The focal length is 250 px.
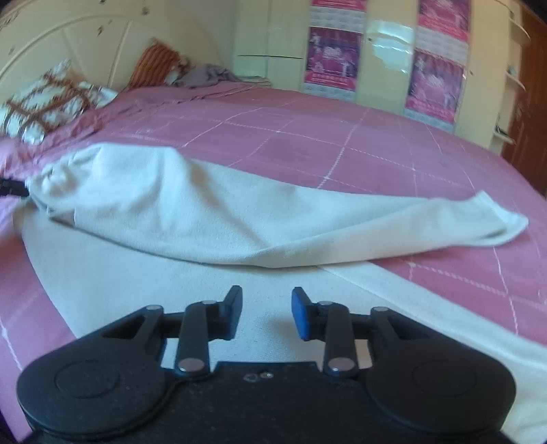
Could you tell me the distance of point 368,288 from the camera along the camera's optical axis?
0.754ft

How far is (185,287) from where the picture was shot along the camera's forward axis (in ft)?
0.717

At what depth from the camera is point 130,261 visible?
0.235 meters

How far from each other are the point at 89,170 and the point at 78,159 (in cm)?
4.5

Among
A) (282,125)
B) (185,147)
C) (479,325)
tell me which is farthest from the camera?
(282,125)

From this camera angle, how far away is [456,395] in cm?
3.8

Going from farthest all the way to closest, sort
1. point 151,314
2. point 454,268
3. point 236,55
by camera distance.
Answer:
point 236,55 > point 454,268 > point 151,314

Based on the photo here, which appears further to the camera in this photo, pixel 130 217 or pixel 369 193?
pixel 369 193

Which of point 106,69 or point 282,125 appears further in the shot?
point 106,69

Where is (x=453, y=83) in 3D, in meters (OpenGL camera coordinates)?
(1.262, 1.061, -1.197)

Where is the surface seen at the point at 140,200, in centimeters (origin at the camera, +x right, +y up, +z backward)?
(-16.9, 4.6, -29.6)

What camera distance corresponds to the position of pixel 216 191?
1.056 ft

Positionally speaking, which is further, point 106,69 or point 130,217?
point 106,69

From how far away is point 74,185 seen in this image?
0.324m

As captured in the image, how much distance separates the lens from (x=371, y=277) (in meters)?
0.241

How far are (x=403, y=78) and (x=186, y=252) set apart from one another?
1.859 metres

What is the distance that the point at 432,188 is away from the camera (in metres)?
0.435

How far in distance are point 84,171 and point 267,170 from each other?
330 mm

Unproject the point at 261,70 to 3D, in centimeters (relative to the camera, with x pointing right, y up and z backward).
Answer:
(-8.1, 130.8, -171.3)

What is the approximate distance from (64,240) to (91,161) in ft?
0.625

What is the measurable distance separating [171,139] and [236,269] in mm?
450

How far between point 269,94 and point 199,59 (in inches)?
28.94

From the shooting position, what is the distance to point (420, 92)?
1.360 metres
